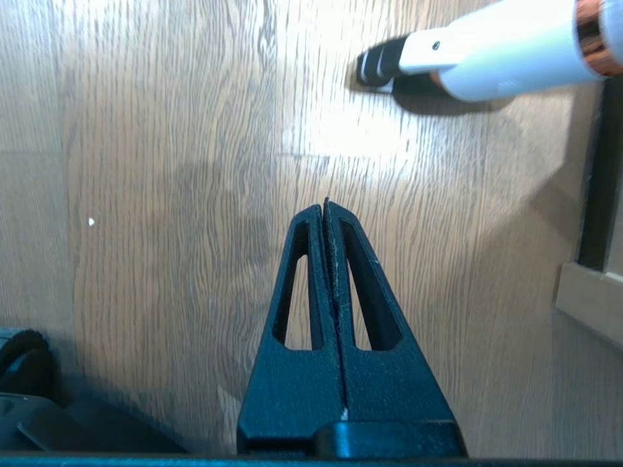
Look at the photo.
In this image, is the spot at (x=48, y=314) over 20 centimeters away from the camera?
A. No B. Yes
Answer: B
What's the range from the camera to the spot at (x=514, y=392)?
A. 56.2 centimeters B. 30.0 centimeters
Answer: A
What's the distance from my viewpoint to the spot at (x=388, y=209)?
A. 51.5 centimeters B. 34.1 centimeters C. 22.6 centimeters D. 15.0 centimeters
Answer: A
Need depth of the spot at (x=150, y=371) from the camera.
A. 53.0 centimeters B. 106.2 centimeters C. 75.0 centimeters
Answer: A
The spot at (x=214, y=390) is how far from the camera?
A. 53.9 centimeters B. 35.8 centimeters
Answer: A
